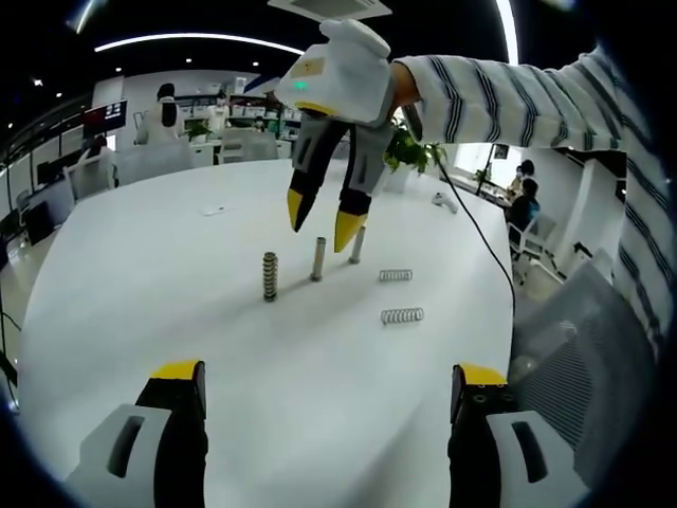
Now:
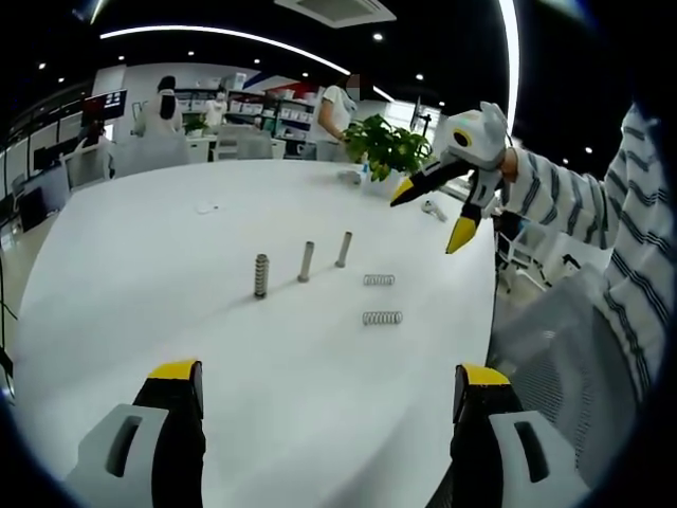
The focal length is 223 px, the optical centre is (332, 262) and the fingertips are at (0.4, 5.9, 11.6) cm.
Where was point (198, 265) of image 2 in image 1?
[203, 267]
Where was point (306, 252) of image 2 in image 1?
[317, 249]
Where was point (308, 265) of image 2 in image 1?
[320, 262]
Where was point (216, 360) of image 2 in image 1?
[222, 364]
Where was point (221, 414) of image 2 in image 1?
[226, 415]
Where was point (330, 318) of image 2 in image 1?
[346, 318]
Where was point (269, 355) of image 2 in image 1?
[280, 360]
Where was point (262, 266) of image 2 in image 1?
[271, 265]
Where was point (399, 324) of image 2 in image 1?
[420, 321]
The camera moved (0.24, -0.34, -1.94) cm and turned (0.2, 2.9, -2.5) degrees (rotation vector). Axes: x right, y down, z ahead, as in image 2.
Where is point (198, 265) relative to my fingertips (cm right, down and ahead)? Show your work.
Same point in image 1: (203, 267)
Lens distortion: too large to triangulate
Estimated depth ≈ 28.4 cm
Right of the camera ≈ -19.5 cm
Down from the camera ≈ 0.4 cm
Offset = (right, down, depth) − fingertips = (-19.5, 0.4, 28.4) − (0.4, 5.9, 11.6) = (-19.9, -5.5, 16.8) cm
Between the fingers? no
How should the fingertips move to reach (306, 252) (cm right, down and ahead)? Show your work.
Same point in image 1: (317, 249)
Lens distortion: small
Corrected for the turn = (317, 249) rotated by (-0.2, -2.9, 2.5) degrees = (306, 249)
Shift in y = 249 − 252 = -3 px, too small to triangulate
Estimated depth ≈ 28.5 cm
Right of the camera = (x − centre x) × depth / focal length = (306 − 332) × 28.5 / 223 = -3.3 cm
Down from the camera = (y − centre y) × depth / focal length = (252 − 262) × 28.5 / 223 = -1.3 cm
Offset = (right, down, depth) − fingertips = (-3.3, -1.3, 28.5) − (0.4, 5.9, 11.6) = (-3.7, -7.2, 16.9) cm
Between the fingers? no
